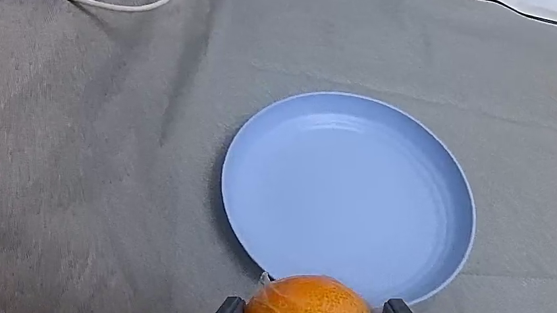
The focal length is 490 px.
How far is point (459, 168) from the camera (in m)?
0.40
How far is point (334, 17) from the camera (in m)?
0.53
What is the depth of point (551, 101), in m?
0.52
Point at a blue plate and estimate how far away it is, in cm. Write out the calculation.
Location: (337, 186)
Opposite edges: (224, 160), (474, 232)
Span in pixels = sqrt((474 - 224)**2 + (232 - 160)**2) = 260 px
Actual span ~ 20.0 cm
Distance = focal length * actual span / span in pixels = 490 * 20.0 / 260 = 37.7 cm
